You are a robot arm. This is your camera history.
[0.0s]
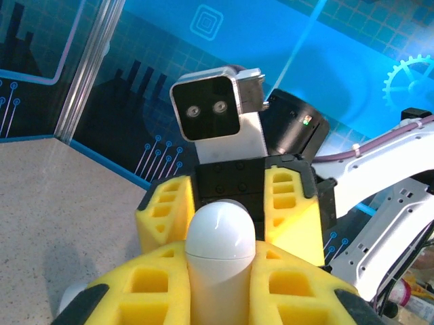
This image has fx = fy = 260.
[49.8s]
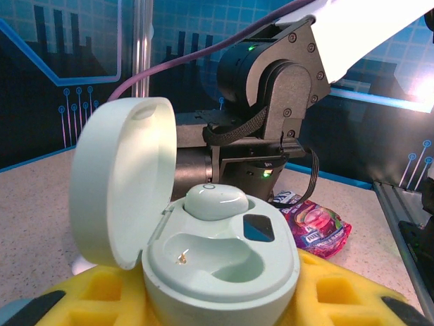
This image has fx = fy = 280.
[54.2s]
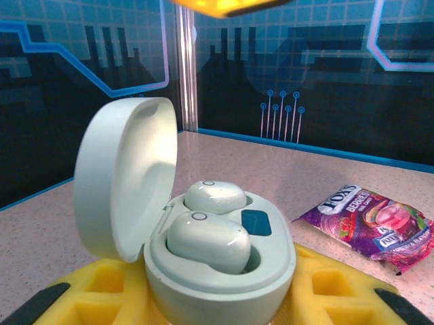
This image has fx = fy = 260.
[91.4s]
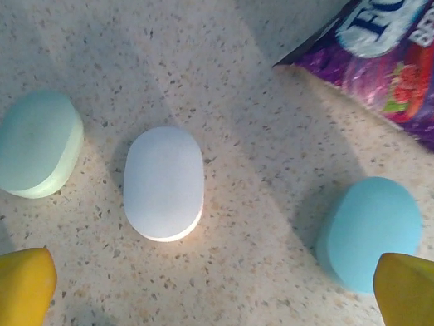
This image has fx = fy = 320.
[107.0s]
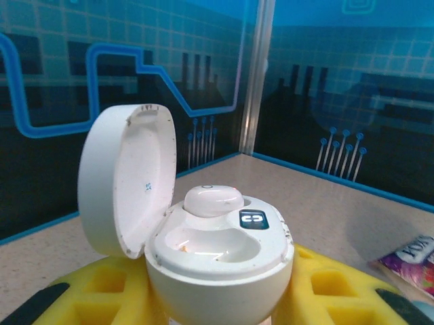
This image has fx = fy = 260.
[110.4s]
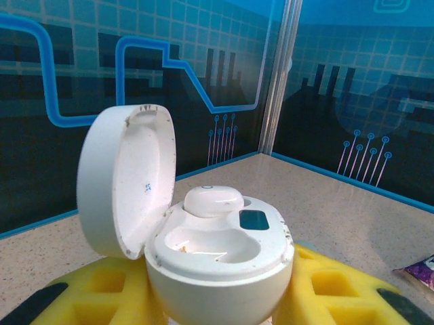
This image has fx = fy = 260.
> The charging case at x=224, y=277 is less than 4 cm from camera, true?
no
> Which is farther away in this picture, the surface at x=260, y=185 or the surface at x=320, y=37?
the surface at x=320, y=37
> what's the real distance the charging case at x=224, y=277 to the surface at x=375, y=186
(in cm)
83.1 cm
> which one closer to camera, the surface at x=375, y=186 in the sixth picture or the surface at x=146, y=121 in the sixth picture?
the surface at x=146, y=121 in the sixth picture
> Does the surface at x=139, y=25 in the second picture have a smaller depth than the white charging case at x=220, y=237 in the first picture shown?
no
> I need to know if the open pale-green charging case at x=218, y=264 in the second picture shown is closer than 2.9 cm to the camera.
no
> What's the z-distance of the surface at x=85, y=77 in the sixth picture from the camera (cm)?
42.9 cm
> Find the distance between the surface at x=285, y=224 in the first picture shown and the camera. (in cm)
11.2 cm
